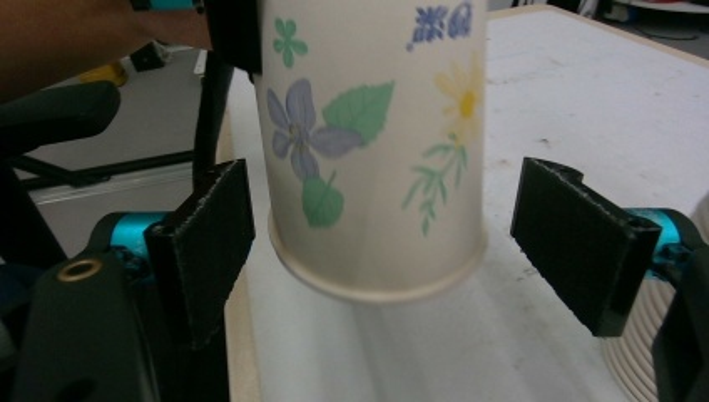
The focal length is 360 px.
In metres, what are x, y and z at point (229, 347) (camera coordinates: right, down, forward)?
(-0.066, 0.078, 0.193)

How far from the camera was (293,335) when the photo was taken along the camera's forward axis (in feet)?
0.640

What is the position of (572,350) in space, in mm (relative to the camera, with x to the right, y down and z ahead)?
(108, 74, 178)

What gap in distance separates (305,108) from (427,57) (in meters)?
0.028

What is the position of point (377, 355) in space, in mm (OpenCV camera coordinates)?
(12, 79, 184)

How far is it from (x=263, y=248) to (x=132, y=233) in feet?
0.543

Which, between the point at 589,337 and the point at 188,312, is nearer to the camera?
the point at 188,312

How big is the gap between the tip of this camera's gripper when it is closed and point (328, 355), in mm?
106

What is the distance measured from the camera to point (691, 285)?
0.215ft

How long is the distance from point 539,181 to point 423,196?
1.47 inches

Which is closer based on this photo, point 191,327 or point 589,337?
point 191,327

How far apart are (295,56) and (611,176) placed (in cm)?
28.4

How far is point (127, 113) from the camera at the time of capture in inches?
85.61

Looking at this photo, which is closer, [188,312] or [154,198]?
[188,312]

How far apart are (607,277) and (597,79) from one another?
401 mm

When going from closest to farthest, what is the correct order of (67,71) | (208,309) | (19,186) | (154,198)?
1. (208,309)
2. (67,71)
3. (19,186)
4. (154,198)

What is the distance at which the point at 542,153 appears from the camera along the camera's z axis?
0.298 metres

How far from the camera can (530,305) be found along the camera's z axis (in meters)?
0.198

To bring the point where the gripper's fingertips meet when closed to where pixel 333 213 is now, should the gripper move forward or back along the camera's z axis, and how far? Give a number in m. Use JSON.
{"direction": "back", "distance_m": 0.025}

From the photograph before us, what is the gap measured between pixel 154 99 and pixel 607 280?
8.684 feet

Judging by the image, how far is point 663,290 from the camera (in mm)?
133

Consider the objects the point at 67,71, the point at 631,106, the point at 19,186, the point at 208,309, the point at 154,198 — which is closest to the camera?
the point at 208,309

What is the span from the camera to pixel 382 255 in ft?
0.291

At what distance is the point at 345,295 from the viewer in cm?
9.4

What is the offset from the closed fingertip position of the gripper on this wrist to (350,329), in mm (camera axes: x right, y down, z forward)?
(-11, 63, 83)

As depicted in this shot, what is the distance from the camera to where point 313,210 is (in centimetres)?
8.9

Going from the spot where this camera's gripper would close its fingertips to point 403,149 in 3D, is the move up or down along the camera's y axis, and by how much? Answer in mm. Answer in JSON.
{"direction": "up", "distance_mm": 18}
